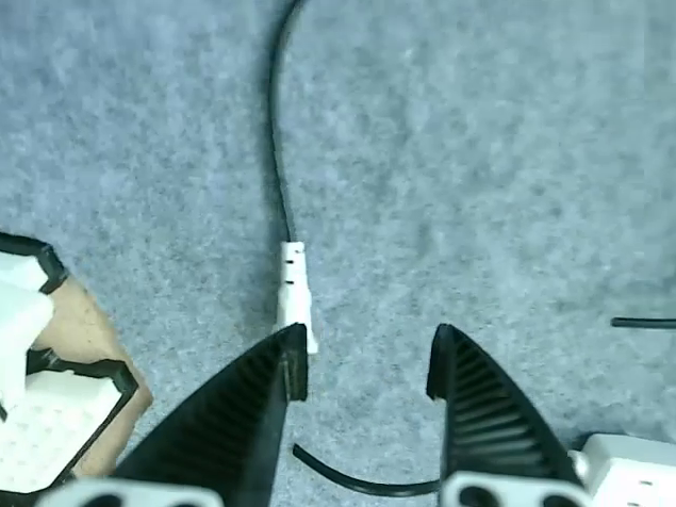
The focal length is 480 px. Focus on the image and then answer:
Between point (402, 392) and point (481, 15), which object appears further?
point (402, 392)

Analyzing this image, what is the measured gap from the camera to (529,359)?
189 mm

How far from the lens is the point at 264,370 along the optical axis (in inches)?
4.18

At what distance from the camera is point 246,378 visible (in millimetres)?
103

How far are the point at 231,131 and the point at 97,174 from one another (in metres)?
0.049

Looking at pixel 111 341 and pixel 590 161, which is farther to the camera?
pixel 111 341

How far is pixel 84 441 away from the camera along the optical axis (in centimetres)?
19.4

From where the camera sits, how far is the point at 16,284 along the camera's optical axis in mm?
168

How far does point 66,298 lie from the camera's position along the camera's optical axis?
18.6 cm

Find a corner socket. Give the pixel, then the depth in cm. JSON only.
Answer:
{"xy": [636, 467], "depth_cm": 18.7}

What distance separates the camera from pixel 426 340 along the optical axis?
18.6cm

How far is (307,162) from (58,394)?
4.99 inches

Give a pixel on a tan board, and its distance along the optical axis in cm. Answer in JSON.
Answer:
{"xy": [87, 350], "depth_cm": 19.5}

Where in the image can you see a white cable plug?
(293, 289)

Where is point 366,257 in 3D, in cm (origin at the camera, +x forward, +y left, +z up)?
(17.4, -1.0, -0.1)

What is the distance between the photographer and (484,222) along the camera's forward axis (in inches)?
6.60

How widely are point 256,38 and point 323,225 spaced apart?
63 mm

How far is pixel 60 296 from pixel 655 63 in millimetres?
221

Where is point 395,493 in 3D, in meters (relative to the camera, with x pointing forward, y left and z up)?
(0.214, -0.026, -0.107)
